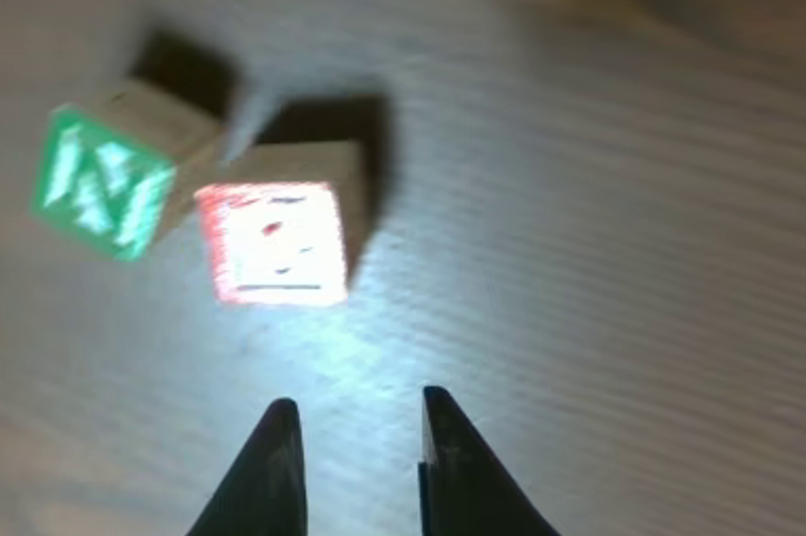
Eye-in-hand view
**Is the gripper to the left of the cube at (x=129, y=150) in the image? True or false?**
false

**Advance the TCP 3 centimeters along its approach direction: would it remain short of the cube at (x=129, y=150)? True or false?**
true

